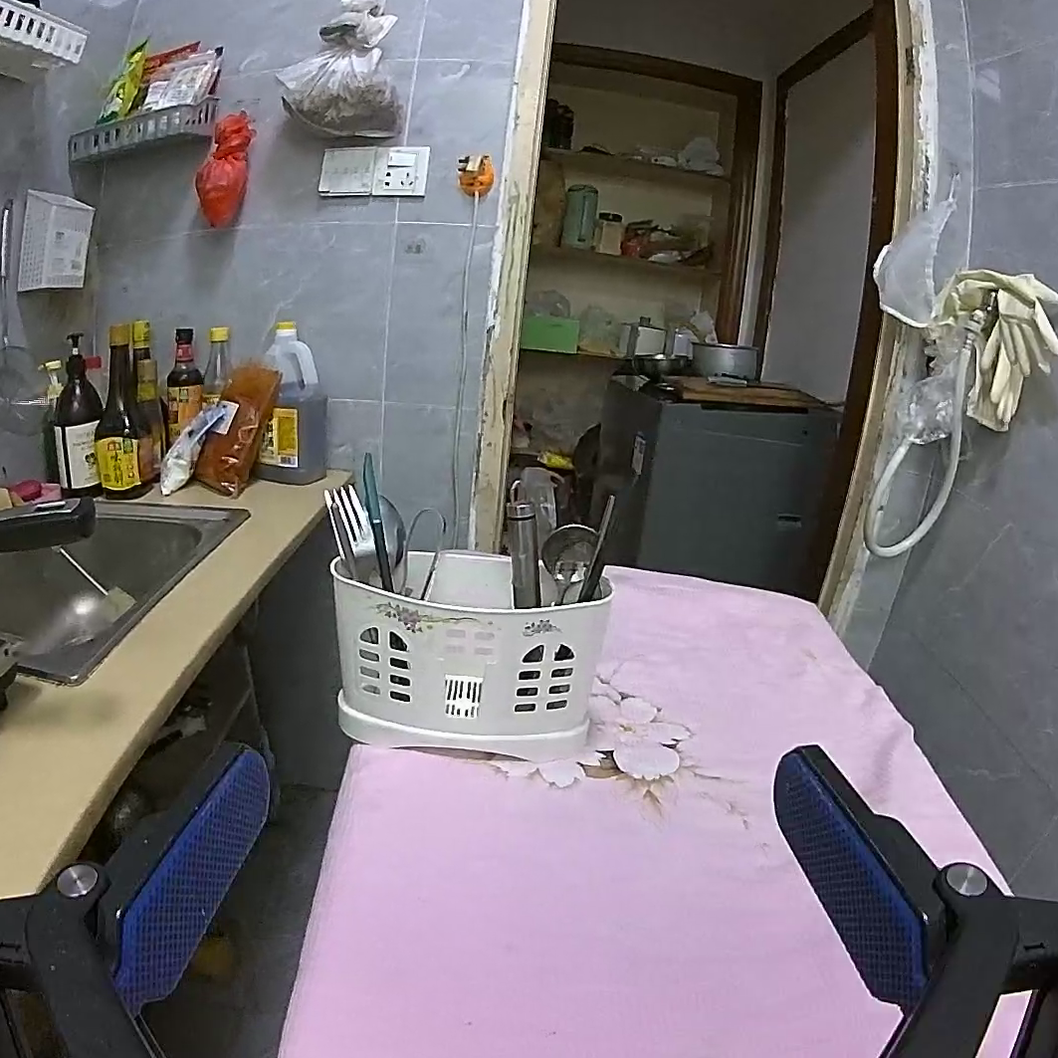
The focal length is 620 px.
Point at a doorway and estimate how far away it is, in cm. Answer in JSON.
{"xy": [739, 238], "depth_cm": 184.5}
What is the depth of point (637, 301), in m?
2.10
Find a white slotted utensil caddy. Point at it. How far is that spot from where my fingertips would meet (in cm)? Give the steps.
Where the fingertips would meet: at (521, 734), depth ≈ 13.1 cm
White slotted utensil caddy: at (434, 674), depth ≈ 39.0 cm
Ahead = object depth - fingertip depth = 39.0 - 13.1 = 25.9 cm
Right of the fingertips ≈ -5.7 cm
Down from the fingertips ≈ 2.9 cm
Total distance = √(ahead² + right² + down²) = √(25.9² + (-5.7)² + 2.9²) = 26.7 cm
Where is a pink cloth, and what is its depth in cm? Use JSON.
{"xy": [594, 975], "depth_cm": 27.0}
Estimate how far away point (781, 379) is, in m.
1.74
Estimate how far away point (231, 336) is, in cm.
87.8
